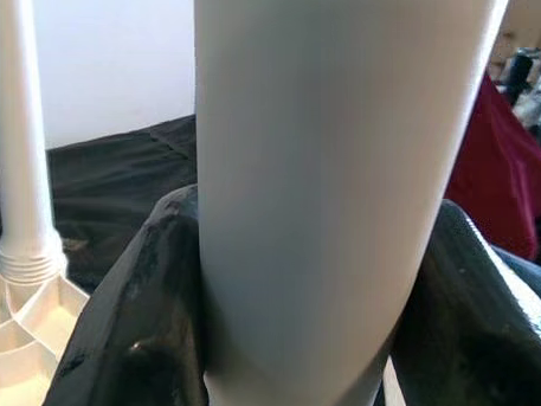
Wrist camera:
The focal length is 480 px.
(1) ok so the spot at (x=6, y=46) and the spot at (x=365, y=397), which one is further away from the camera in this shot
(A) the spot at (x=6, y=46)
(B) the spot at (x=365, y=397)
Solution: A
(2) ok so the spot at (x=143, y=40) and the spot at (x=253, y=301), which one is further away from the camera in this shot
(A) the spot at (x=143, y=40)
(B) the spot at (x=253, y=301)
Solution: A
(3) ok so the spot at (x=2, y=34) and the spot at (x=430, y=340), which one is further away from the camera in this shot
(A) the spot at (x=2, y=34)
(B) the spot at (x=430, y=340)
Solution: A
